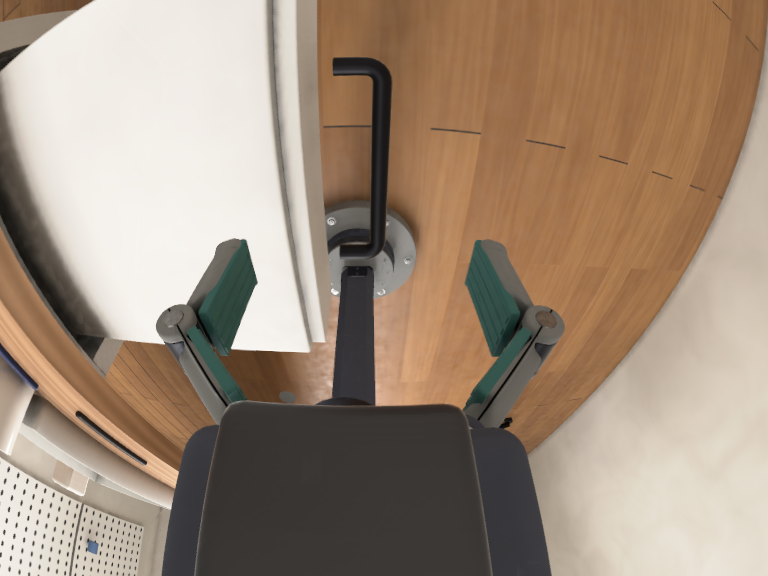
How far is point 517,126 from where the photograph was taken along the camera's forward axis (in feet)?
2.438

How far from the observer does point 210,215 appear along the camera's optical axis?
201mm

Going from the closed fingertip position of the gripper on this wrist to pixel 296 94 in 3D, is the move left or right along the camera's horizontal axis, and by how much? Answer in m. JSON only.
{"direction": "left", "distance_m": 0.042}

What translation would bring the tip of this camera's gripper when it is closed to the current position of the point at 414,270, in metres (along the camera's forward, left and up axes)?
(0.940, -0.114, 0.047)

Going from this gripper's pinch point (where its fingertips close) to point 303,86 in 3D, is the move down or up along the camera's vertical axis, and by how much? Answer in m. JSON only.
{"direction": "up", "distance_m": 0.116}

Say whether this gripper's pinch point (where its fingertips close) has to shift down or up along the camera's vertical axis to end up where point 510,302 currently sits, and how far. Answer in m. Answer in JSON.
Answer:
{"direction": "down", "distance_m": 0.017}

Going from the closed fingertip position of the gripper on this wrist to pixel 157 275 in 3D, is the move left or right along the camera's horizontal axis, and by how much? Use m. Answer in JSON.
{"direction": "left", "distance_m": 0.193}

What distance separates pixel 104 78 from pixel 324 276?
26.1 centimetres

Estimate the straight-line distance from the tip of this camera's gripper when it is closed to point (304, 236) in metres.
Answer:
0.109

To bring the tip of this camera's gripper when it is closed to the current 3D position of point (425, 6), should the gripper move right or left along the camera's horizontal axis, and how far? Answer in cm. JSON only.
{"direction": "right", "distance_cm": 10.8}

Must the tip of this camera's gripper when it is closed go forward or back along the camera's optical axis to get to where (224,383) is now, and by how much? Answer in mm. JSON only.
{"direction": "back", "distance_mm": 62}

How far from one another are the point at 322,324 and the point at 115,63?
11.04 inches

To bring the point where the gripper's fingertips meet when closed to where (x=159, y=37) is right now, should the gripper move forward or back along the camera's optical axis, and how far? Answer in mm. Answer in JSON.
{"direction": "back", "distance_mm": 22}

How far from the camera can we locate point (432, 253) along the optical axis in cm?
103.0

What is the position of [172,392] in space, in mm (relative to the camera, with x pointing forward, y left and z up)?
(1665, 1372, -678)

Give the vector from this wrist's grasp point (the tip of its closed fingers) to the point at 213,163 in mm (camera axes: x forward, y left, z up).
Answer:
(40, 101, 69)

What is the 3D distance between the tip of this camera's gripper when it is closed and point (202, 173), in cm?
13.6

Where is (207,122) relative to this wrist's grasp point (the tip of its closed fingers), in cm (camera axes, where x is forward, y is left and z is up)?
(2.1, 9.9, 9.0)

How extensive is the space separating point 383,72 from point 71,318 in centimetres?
45.7

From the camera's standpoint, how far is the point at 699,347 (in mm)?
1001
